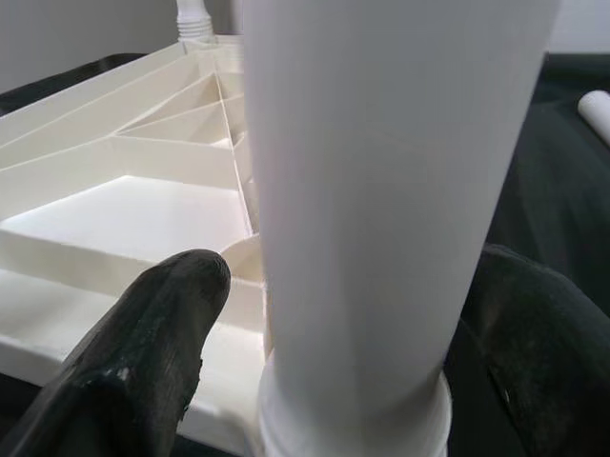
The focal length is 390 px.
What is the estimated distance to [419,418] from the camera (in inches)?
2.82

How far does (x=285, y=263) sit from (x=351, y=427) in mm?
37

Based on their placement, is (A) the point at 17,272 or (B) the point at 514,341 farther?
(A) the point at 17,272

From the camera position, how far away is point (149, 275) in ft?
0.25

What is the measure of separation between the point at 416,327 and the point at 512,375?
0.072 feet

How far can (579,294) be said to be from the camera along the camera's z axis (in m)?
0.07

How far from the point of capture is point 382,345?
0.203 ft

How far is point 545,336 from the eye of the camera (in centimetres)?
6.5

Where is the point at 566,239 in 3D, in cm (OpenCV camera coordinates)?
(14.6, 0.9, 21.5)

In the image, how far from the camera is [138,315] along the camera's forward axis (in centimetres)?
6.4

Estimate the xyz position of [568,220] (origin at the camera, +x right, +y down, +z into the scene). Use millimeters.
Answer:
(156, -1, 229)

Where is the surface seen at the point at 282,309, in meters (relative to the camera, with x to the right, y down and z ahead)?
(-0.004, 0.015, 0.065)

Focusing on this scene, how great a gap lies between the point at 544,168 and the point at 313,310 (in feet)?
0.93

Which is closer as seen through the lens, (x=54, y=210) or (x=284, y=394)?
(x=284, y=394)

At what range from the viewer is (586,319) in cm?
6.3

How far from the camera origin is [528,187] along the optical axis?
25.9 cm

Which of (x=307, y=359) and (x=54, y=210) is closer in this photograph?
(x=307, y=359)

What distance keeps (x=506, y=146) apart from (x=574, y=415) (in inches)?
1.66

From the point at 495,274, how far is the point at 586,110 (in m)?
0.36

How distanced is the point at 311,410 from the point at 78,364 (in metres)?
0.04

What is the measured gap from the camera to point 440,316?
6.1 centimetres
